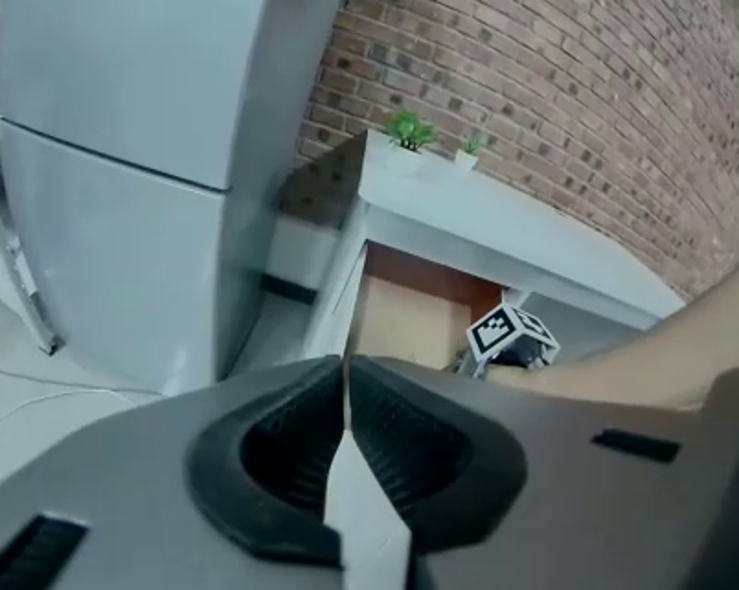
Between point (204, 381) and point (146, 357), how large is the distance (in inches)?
5.73

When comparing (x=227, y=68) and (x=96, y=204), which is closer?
(x=227, y=68)

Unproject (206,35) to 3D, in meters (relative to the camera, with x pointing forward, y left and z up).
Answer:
(0.166, 0.159, 0.248)

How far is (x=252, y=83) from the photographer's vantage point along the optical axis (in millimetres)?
224

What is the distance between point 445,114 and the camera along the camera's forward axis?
2.395 ft

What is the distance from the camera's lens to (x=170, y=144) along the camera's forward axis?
0.779 feet

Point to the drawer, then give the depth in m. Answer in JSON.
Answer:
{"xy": [410, 315], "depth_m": 0.545}

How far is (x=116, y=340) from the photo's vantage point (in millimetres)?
493

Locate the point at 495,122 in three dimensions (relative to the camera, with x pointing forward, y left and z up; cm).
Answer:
(74.3, -42.3, 53.0)

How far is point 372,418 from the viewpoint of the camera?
10.6 centimetres

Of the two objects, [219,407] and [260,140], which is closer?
[219,407]

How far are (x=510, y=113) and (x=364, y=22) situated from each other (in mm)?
537

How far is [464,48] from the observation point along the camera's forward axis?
0.593 meters

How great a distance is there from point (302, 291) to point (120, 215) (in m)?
0.885

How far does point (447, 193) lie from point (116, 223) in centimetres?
53.2

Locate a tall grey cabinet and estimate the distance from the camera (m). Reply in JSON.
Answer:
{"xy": [175, 52], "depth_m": 0.171}

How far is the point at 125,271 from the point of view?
0.358 meters

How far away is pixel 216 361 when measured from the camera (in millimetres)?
528

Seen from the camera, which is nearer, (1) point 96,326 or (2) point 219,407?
(2) point 219,407
